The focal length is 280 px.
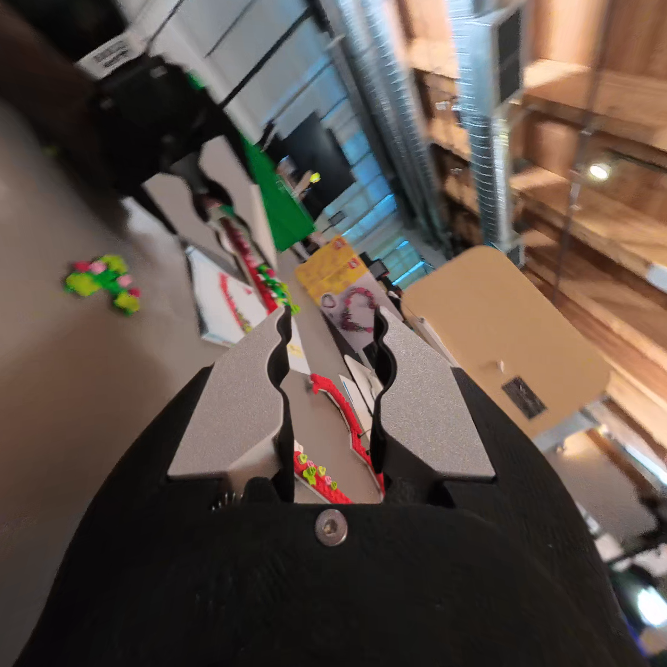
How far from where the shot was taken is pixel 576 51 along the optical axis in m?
2.456

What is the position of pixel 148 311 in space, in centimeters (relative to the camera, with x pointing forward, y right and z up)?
(21.1, -13.9, 1.7)

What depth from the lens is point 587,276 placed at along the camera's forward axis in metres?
3.978

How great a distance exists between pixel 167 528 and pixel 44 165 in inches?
11.62

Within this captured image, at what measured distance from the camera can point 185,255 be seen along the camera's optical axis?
0.998ft

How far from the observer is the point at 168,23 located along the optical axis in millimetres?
4410

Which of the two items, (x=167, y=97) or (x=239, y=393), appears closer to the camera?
(x=239, y=393)

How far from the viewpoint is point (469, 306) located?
1.783ft

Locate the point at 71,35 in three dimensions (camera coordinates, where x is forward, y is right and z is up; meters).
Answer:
(0.143, -0.134, 0.152)

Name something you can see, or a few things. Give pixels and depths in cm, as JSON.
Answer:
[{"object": "yellow set box", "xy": [335, 278], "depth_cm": 63.8}, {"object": "open instruction booklet", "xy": [227, 306], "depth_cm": 30.6}]

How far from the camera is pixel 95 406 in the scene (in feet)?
0.464

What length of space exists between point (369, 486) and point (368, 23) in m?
5.526

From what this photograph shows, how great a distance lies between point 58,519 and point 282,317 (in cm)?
11.5

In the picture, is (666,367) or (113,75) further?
(666,367)

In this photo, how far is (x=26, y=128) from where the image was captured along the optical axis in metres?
0.220

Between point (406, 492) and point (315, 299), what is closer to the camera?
point (406, 492)

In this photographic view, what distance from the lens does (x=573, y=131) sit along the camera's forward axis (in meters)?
2.939

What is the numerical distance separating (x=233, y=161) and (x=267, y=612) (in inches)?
9.63
